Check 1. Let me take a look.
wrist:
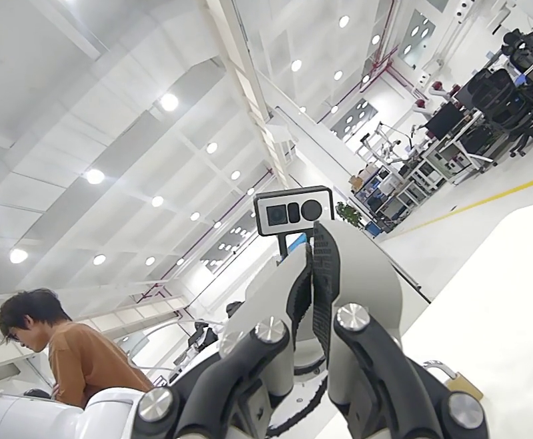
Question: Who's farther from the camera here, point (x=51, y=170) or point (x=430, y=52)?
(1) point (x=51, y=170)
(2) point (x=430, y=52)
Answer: 2

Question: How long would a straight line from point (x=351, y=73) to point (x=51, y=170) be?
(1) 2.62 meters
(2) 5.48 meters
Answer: 2

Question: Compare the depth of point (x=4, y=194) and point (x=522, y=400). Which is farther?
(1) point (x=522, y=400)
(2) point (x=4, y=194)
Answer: 2

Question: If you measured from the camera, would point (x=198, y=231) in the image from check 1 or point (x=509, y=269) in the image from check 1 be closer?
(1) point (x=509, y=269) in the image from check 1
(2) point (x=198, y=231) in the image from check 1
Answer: 1

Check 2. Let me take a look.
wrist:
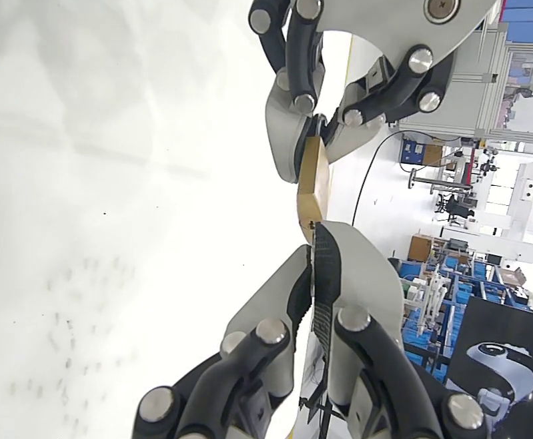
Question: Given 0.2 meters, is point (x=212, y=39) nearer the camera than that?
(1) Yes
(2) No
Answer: 2

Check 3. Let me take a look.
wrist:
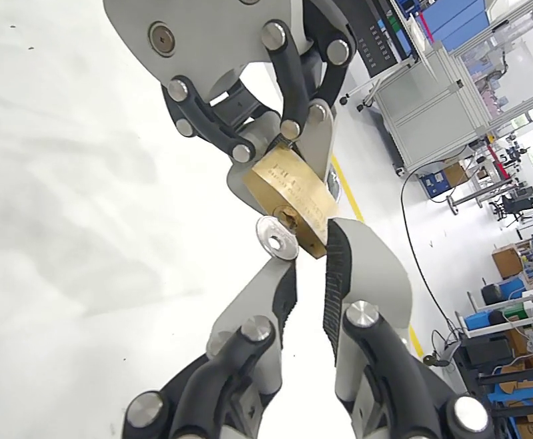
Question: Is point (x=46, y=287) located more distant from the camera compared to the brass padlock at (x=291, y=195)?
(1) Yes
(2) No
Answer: 1

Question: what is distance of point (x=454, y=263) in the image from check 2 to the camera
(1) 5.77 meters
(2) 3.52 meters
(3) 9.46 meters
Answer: 1

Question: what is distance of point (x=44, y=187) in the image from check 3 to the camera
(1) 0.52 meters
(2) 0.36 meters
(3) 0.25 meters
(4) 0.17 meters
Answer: 3

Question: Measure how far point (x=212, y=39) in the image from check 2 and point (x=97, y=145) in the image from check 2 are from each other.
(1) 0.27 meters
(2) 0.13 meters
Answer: 2

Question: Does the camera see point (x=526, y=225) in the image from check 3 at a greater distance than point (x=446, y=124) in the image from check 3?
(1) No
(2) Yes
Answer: 2

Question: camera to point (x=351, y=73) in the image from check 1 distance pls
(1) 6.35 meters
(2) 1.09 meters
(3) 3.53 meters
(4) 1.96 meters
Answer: 1

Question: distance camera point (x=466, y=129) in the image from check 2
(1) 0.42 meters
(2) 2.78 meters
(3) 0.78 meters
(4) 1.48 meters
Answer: 2

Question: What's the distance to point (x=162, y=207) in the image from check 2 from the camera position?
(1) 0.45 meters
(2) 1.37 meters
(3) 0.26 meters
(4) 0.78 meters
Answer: 3

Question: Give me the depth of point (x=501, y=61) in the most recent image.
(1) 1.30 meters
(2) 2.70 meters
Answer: 2

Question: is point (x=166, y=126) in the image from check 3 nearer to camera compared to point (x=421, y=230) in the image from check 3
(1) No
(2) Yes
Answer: 2

